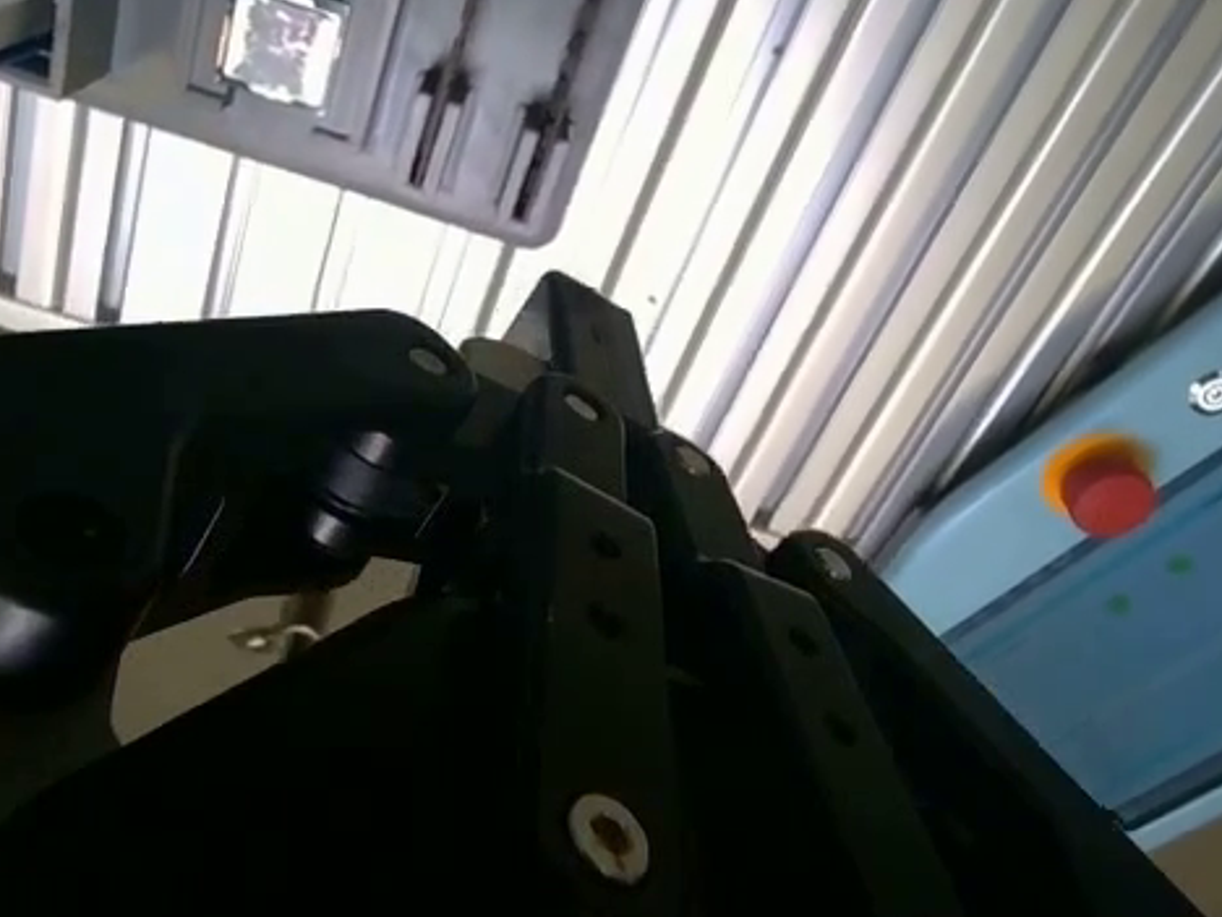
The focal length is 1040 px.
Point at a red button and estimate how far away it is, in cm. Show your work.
Pixel: (1108, 495)
Opposite edges: (1072, 513), (1147, 476)
Size in the image = √((1147 − 1072)² + (513 − 476)²) = 84 px
Physical size ≈ 2.8 cm
Distance from the camera = focal length × physical size / size in the image = 1040 × 2.8 / 84 = 34.7 cm
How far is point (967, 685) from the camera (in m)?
0.102
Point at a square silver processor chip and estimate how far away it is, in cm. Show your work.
Pixel: (285, 30)
Opposite edges: (229, 27), (337, 58)
Size in the image = √((337 − 229)² + (58 − 27)²) = 112 px
Physical size ≈ 3.5 cm
Distance from the camera = focal length × physical size / size in the image = 1040 × 3.5 / 112 = 32.5 cm
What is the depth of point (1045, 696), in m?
0.440
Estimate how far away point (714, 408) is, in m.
0.411
